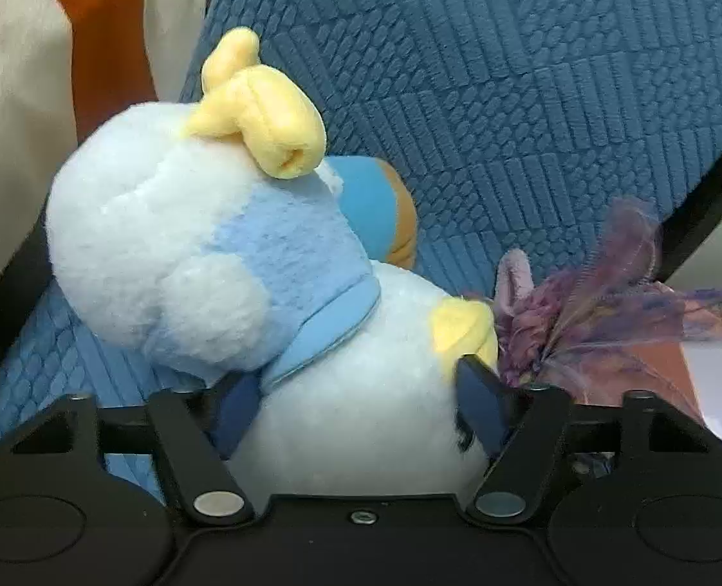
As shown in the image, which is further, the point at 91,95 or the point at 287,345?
the point at 91,95

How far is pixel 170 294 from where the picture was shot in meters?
0.12

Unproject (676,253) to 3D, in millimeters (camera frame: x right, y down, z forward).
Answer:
(223, -24, 287)

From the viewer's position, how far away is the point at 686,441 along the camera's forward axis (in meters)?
0.07

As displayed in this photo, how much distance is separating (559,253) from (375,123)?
0.16 metres

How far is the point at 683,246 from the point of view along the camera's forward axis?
28.2 centimetres

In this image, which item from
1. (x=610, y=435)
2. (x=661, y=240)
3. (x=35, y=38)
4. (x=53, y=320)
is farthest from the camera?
(x=661, y=240)

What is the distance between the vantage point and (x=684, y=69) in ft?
0.71

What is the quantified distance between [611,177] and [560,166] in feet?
0.12

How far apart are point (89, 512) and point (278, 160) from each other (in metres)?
0.10

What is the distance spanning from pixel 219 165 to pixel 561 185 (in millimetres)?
242

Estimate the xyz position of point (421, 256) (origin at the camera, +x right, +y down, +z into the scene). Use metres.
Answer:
(0.044, -0.026, 0.347)

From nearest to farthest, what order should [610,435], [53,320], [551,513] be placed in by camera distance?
[551,513] < [610,435] < [53,320]

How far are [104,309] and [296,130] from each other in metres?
0.07

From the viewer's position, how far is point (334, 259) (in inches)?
5.38

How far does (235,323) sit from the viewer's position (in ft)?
0.39

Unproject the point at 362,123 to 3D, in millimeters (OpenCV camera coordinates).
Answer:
(1, -108, 295)

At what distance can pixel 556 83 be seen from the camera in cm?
24.7

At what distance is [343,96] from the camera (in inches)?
11.20

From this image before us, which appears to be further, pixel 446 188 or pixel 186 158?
pixel 446 188

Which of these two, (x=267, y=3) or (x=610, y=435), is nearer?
(x=610, y=435)

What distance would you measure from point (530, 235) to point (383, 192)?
0.403ft

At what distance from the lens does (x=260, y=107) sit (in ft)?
0.38
